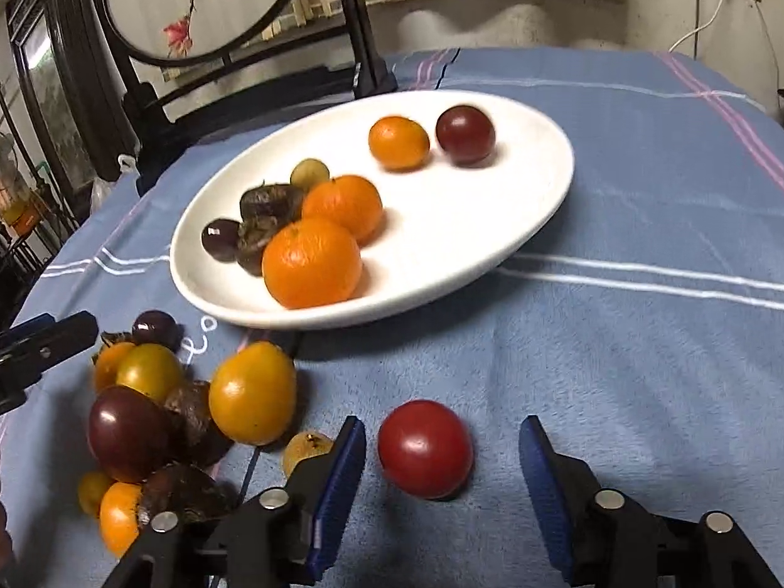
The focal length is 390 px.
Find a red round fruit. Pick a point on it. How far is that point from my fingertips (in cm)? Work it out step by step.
Where the fingertips would meet: at (446, 433), depth ≈ 12.9 cm
Red round fruit: at (426, 448), depth ≈ 11.1 cm
Forward = object depth - fingertip depth = 11.1 - 12.9 = -1.8 cm
Right of the fingertips ≈ -0.6 cm
Down from the fingertips ≈ 0.0 cm
Straight-line distance = sqrt(forward^2 + right^2 + down^2) = sqrt((-1.8)^2 + (-0.6)^2 + 0.0^2) = 1.9 cm
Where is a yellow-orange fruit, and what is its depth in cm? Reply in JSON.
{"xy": [252, 393], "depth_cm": 12.6}
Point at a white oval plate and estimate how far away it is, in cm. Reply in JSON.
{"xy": [504, 214], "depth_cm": 20.1}
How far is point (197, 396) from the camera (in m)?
0.139
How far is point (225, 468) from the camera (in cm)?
13.9
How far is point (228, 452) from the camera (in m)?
0.143
